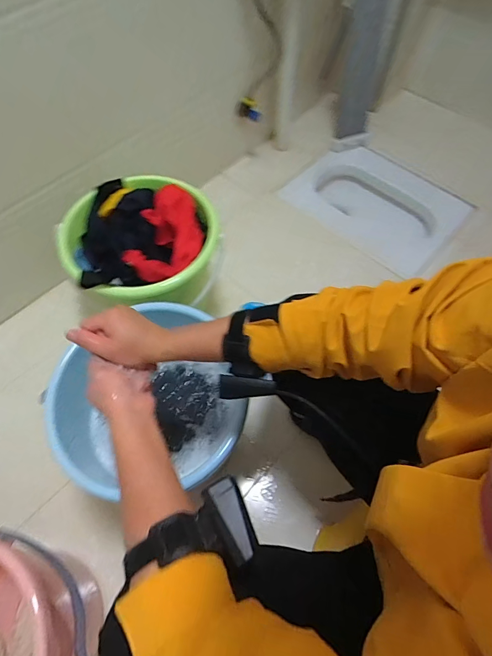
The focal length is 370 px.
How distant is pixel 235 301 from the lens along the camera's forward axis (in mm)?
1092

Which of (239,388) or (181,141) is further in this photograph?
(181,141)

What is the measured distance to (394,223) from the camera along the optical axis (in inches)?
46.17

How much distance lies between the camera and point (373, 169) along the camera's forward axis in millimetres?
1215

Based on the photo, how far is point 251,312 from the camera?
1.446ft

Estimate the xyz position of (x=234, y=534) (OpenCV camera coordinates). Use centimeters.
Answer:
(-1.0, 17.6, 31.4)

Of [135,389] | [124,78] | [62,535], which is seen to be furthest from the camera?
[124,78]

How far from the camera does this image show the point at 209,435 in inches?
26.96

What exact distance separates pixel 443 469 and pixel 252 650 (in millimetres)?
173

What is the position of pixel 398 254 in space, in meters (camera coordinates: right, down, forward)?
(0.463, -0.223, 1.114)

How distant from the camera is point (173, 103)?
102.0 cm

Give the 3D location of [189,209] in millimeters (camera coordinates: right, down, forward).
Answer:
(-122, -254, 788)

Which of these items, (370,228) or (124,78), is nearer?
(124,78)

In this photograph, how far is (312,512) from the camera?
784 millimetres

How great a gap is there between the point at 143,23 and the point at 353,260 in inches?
30.46

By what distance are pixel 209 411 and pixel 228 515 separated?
1.283ft

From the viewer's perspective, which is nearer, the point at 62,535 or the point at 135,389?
the point at 135,389

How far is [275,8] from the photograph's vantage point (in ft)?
3.282

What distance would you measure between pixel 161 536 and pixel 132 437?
0.102 meters

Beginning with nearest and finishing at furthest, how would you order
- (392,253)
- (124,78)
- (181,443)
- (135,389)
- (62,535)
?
(135,389), (181,443), (62,535), (124,78), (392,253)

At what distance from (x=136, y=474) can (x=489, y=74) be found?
4.841ft

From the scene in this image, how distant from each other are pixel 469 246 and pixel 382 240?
25.1cm

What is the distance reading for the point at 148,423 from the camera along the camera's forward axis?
387mm
